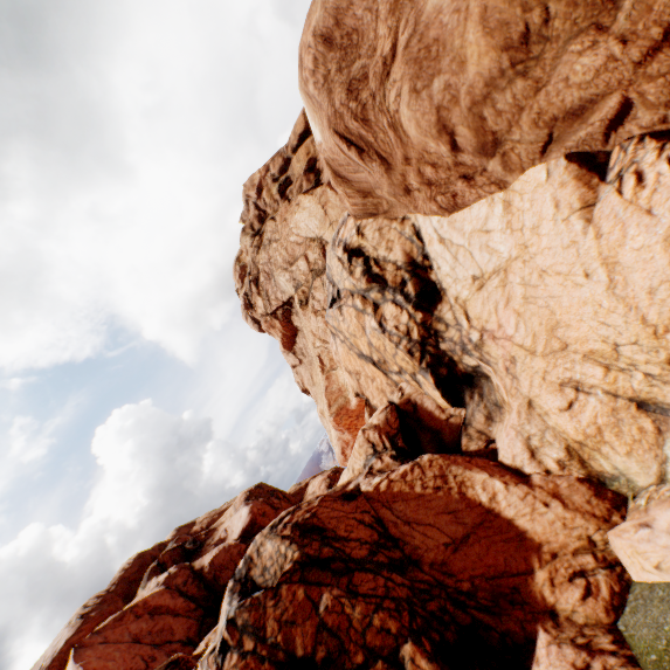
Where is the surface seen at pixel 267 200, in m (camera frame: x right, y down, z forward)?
(-6.61, -13.13, 37.18)

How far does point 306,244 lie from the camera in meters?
29.3

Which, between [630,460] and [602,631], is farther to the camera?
[630,460]

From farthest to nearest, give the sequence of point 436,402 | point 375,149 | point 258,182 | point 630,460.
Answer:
point 258,182 > point 436,402 > point 375,149 > point 630,460

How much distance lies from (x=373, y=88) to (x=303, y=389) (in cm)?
3026

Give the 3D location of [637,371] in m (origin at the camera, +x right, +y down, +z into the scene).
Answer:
(5.54, 0.67, 6.77)

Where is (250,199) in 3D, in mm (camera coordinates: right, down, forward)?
(-8491, -13694, 38467)

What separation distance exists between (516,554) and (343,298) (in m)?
10.9

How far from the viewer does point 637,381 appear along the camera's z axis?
6805 millimetres

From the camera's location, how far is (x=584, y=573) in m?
6.26

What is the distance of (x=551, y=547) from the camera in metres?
6.93

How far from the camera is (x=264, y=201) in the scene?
37.5 m

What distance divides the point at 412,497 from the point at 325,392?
18.6 metres

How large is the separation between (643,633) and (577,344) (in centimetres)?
498

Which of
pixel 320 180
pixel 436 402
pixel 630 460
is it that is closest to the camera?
pixel 630 460

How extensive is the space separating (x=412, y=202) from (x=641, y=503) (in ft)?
31.5

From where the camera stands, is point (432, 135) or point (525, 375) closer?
point (525, 375)

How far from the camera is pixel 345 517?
9.68 meters

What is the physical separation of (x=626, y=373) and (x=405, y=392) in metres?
7.55

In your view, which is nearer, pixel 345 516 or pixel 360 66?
pixel 345 516

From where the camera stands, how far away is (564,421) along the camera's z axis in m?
8.14

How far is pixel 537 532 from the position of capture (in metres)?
7.30

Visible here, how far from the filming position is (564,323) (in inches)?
325
